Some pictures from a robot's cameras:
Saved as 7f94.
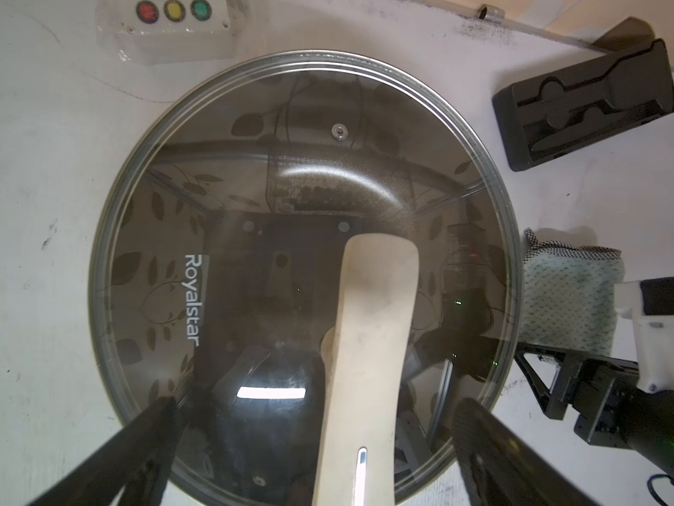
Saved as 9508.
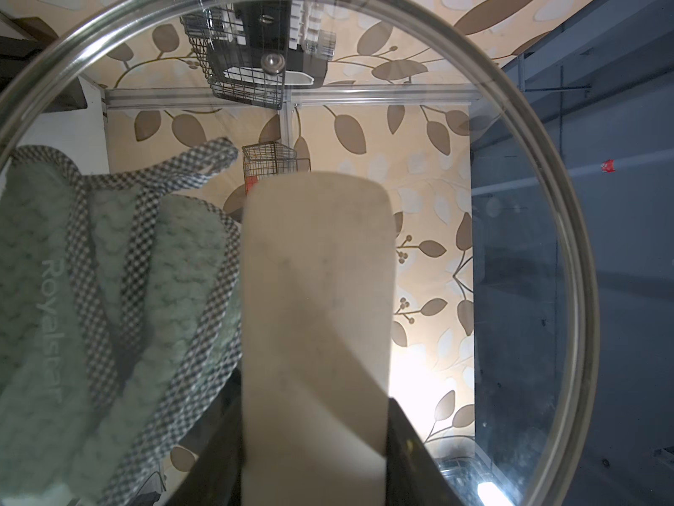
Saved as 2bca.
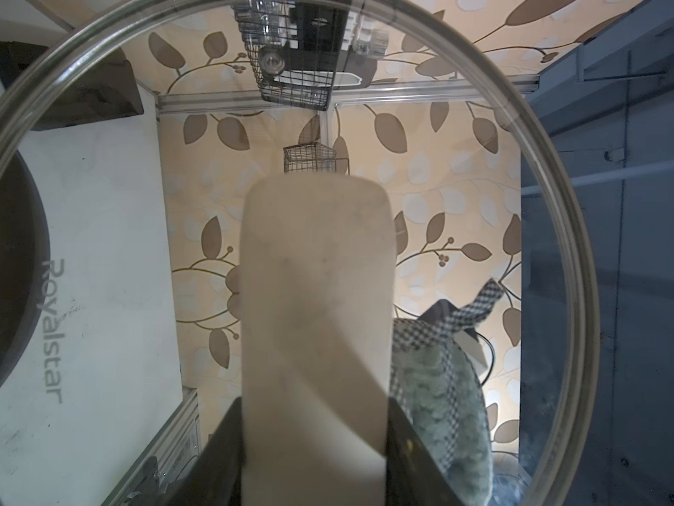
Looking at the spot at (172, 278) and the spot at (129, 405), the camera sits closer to the spot at (129, 405).
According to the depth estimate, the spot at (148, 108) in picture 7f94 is 9.6 inches from the camera.
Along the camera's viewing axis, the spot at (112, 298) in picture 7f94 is 6.3 inches out.
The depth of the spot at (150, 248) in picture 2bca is 23.3 inches.
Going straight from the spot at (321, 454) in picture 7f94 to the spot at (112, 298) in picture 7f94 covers 5.7 inches.
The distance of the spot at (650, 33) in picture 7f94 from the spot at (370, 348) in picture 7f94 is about 21.9 inches.
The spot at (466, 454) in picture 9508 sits 36.0 inches from the camera.
